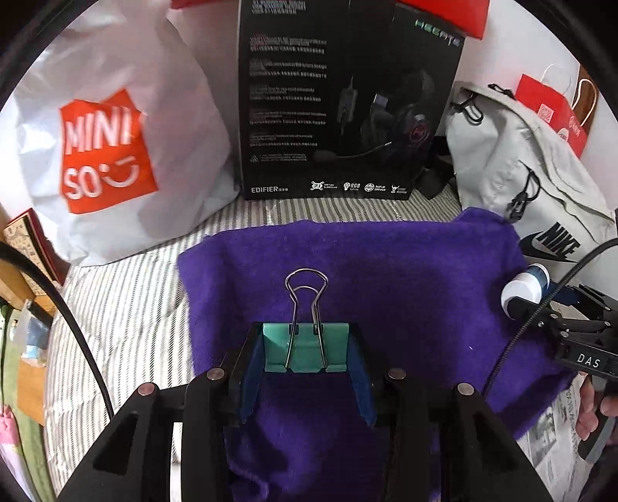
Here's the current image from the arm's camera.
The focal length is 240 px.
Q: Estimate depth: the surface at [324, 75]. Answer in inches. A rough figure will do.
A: Approximately 6in
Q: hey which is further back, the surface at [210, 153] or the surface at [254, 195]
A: The surface at [254, 195]
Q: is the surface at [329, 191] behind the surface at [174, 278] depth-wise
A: Yes
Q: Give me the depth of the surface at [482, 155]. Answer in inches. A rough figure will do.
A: Approximately 8in
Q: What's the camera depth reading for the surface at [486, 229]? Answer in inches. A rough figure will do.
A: Approximately 8in
